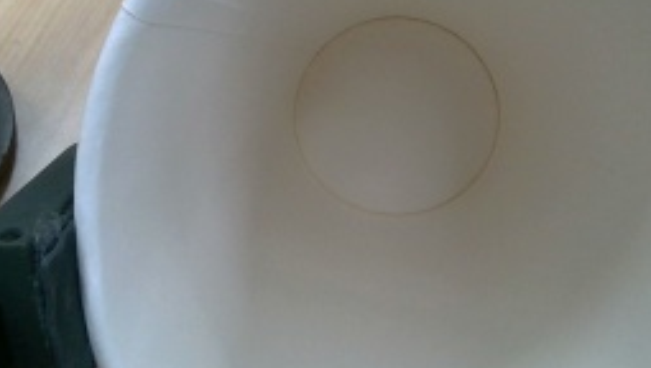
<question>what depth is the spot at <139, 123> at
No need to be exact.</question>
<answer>The estimated depth of the spot at <139, 123> from the camera is 3 in.</answer>
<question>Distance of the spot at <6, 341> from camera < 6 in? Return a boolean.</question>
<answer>True</answer>
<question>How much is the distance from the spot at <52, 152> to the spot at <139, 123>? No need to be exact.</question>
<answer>A string stretched from the spot at <52, 152> to the spot at <139, 123> would measure 7 in.</answer>
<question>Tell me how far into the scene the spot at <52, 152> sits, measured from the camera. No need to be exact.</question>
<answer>Measured from the camera, the spot at <52, 152> is 9 in away.</answer>
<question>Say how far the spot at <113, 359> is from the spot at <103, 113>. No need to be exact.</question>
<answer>A straight line from the spot at <113, 359> to the spot at <103, 113> would be 1 in long.</answer>
